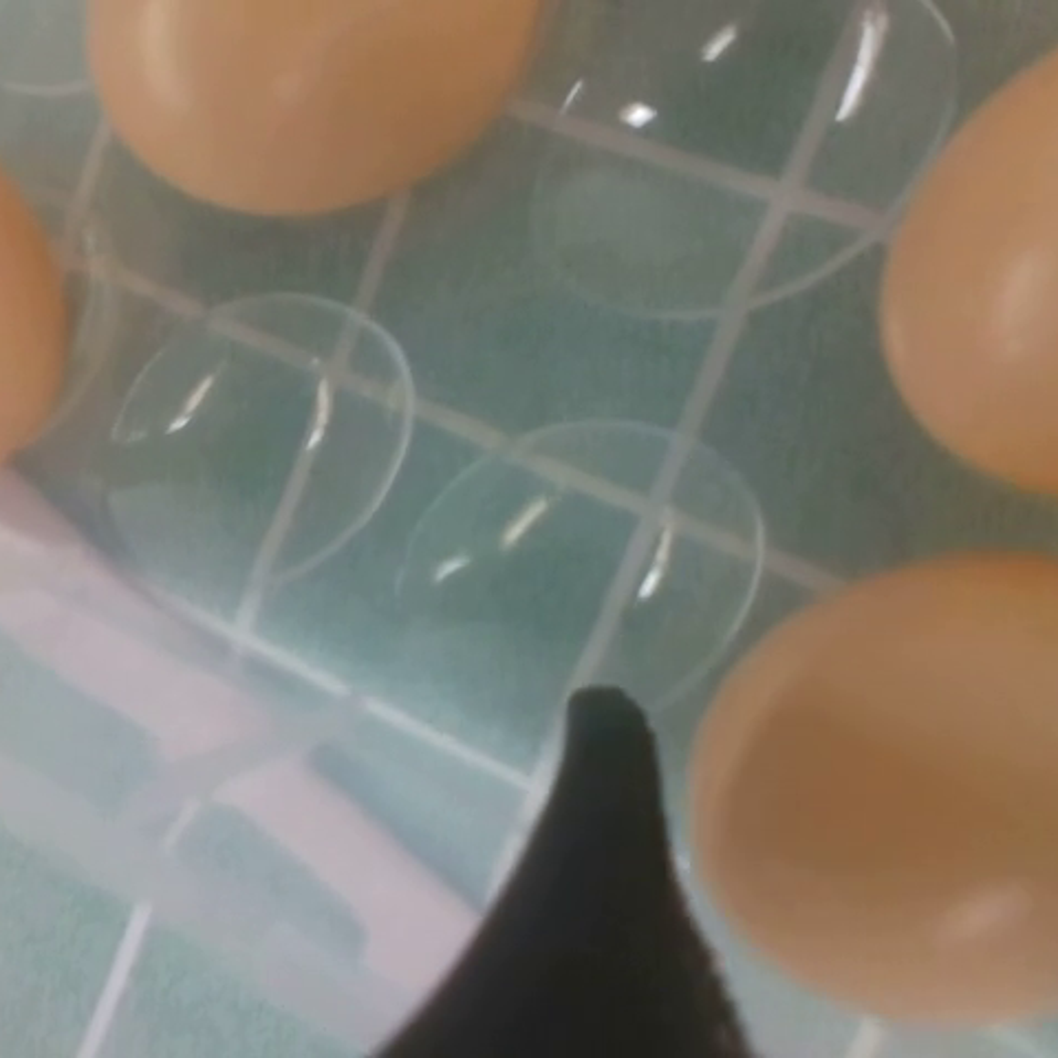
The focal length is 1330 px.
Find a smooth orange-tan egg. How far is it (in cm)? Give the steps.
Position in the image: (265, 104)
Endpoints: (106, 106), (501, 106)
Span in the image = 501 - 106 = 395 px
Physical span ≈ 4.0 cm
Distance = focal length * physical span / span in the image = 1330 * 4.0 / 395 = 13.5 cm
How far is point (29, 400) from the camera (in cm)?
15.9
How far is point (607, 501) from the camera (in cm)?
16.7
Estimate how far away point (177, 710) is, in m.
0.195
